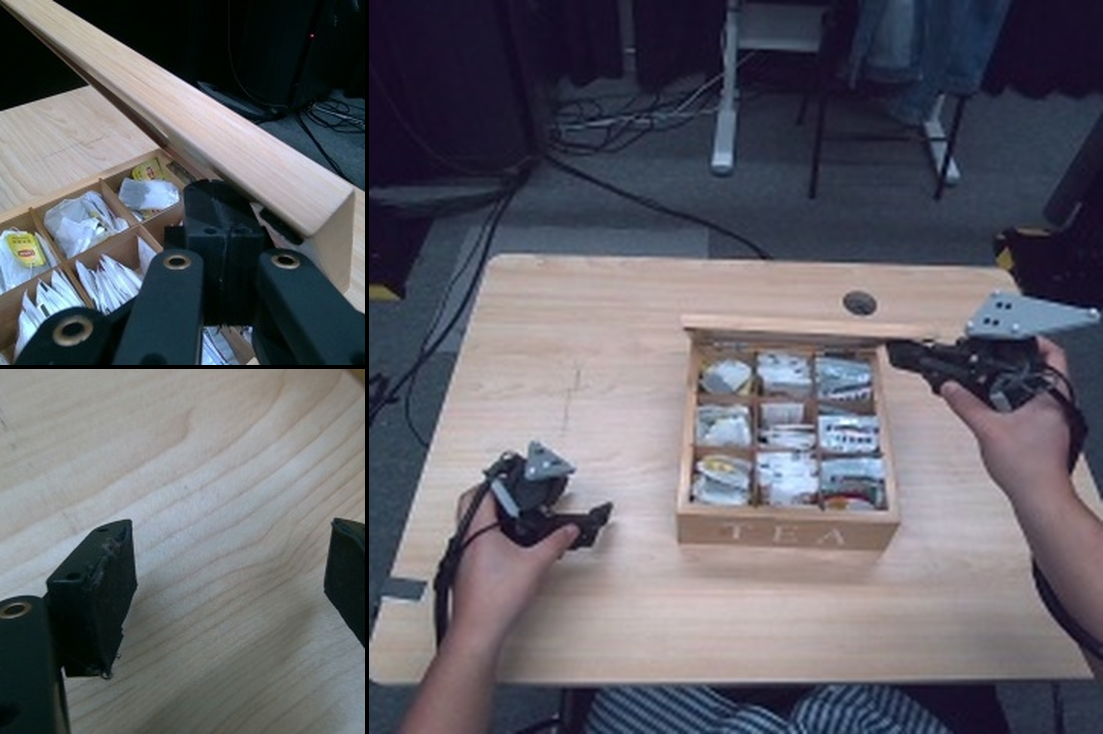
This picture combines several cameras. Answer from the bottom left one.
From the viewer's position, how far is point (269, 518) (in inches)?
4.69

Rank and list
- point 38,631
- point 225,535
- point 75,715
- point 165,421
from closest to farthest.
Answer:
point 38,631 < point 75,715 < point 225,535 < point 165,421

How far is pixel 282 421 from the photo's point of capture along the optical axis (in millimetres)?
137

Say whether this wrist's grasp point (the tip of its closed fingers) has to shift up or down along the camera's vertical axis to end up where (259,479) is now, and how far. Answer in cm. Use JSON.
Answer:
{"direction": "up", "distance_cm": 3.5}

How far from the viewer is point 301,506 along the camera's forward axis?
0.397 ft

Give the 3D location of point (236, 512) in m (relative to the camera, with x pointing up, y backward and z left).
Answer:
(0.014, -0.120, -0.020)

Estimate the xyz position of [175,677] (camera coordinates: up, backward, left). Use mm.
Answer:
(-37, -99, 2)

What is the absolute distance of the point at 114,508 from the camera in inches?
4.78

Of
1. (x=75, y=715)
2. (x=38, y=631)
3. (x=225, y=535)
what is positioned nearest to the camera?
(x=38, y=631)

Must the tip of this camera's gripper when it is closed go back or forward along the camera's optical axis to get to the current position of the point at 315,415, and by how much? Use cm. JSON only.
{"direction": "forward", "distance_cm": 2.7}

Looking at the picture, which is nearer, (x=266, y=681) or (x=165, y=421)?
(x=266, y=681)

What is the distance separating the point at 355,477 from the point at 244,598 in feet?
0.224

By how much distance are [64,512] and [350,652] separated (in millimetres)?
107

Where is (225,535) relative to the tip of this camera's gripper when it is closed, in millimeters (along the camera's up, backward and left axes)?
(12, -6, 4)

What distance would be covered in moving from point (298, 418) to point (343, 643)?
0.094 m

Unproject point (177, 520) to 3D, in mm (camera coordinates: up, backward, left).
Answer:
(11, -119, 2)

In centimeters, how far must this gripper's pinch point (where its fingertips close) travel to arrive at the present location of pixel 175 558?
2.2

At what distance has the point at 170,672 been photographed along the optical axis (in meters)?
0.099

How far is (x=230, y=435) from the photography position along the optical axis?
13.4 cm

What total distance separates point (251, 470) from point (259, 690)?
0.080 metres

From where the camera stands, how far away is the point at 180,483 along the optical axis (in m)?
0.125

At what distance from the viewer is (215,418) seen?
13.8cm

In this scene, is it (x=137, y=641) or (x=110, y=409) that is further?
(x=110, y=409)

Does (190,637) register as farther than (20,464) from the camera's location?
No

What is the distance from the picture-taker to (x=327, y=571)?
0.094 metres

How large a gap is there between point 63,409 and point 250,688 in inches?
5.09

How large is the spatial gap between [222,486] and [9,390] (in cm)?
10.0
